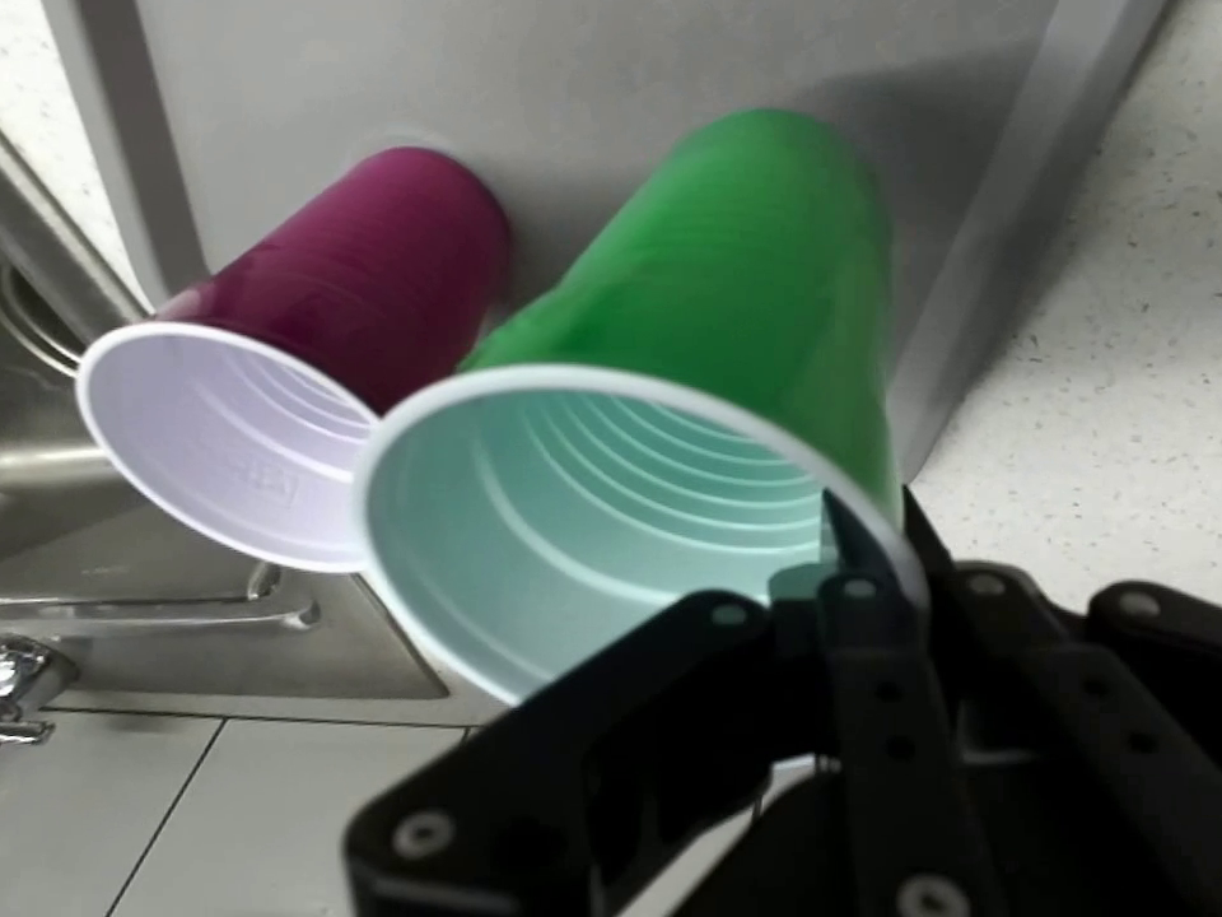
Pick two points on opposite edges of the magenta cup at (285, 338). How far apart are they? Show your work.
Actual size ≈ 12.9 cm
Edges: (191, 524), (379, 153)
Apparent size = √((379 - 191)² + (524 - 153)²) = 416 px
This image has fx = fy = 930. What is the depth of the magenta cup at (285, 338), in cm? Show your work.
Depth = focal length · actual size / apparent size = 930 · 12.9 / 416 = 28.8 cm
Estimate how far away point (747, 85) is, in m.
0.271
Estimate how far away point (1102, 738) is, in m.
0.088
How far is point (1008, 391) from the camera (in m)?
0.337
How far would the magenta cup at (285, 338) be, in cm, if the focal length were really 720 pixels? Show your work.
Depth = focal length · actual size / apparent size = 720 · 12.9 / 416 = 22.3 cm
